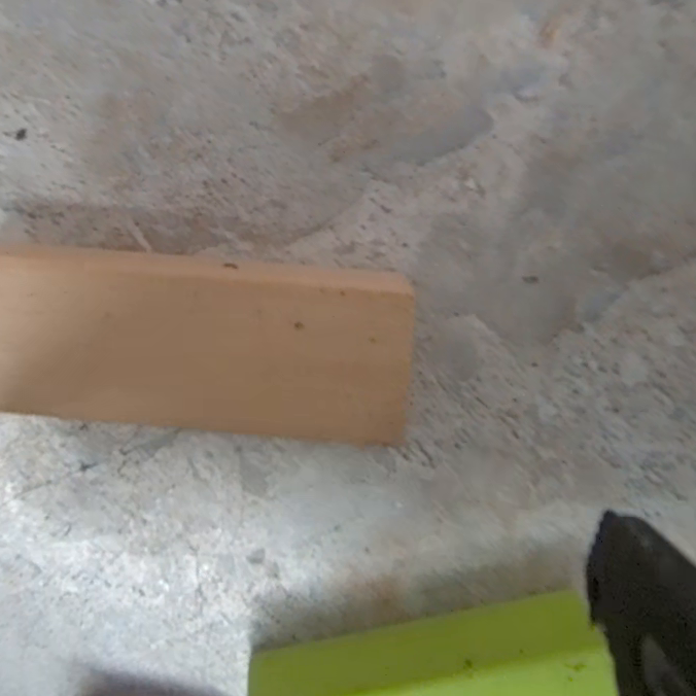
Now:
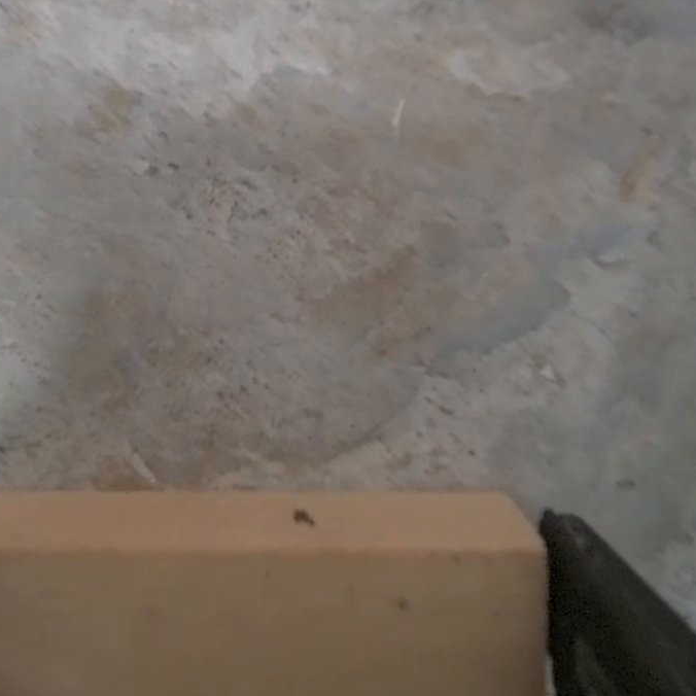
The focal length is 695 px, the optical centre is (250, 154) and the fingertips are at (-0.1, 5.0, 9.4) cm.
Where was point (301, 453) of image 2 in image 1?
[267, 235]
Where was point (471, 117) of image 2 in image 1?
out of view
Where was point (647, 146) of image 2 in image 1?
[563, 3]
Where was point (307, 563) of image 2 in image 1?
[226, 288]
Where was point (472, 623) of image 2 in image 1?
[352, 345]
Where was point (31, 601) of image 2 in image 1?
[14, 299]
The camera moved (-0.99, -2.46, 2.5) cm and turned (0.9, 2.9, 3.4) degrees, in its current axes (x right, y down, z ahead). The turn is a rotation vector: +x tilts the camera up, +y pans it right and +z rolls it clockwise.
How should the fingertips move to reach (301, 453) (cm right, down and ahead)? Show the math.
Match in image 1: (267, 235)
Lens distortion: small
Without the rotation = (267, 235) rotated by (-0.9, -2.9, -3.4) degrees = (237, 246)
Disparity in y = 246 − 453 = -207 px
Pixels from centre = 246 − 154 = 92 px
Depth = (focal length × move down − pixels from centre × move ahead) ÷ disparity = (695 × (-2.46) − 92 × 2.5) ÷ (-207) = (-1709.7 − 230) ÷ (-207) = -1939.7 ÷ (-207) = 9.4 cm
Right of the camera ≈ 0.7 cm
Down from the camera ≈ 3.8 cm
Offset = (right, down, depth) − fingertips = (0.7, 3.8, 9.4) − (-0.1, 5.0, 9.4) = (0.8, -1.2, 0.0) cm
Is that point where the fingertips would close? maybe
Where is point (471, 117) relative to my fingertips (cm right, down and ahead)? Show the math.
Match in image 1: out of view, so can't triangulate
Estimated depth ≈ 9.9 cm
Right of the camera = (x − centre x) × depth ÷ focal length = (471 − 250) × 9.9 ÷ 695 = 3.1 cm
Down from the camera = (y − centre y) × depth ÷ focal length = (117 − 154) × 9.9 ÷ 695 = -0.5 cm
Offset = (right, down, depth) − fingertips = (3.1, -0.5, 9.9) − (-0.1, 5.0, 9.4) = (3.2, -5.5, 0.5) cm
Is that point where the fingertips would close? no
